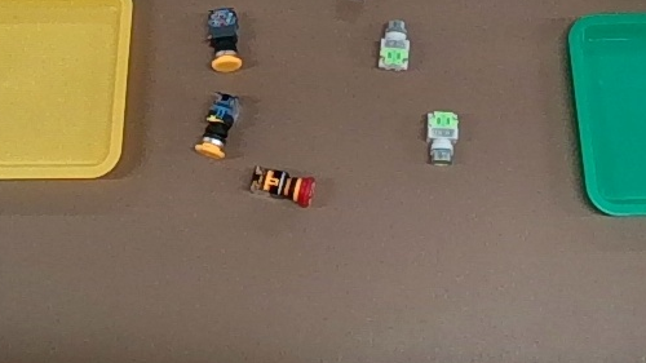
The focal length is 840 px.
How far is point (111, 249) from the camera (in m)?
1.04
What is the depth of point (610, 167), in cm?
106.5
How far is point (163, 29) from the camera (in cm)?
113.2
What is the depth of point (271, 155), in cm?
107.6
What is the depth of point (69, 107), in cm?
109.9
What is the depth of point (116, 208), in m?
1.05
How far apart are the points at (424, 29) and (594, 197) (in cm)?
30.7
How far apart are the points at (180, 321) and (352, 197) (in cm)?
25.5
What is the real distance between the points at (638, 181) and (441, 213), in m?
0.25
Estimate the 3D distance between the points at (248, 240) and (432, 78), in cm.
31.7
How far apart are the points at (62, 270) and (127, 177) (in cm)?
13.5
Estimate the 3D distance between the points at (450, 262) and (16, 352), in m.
0.53
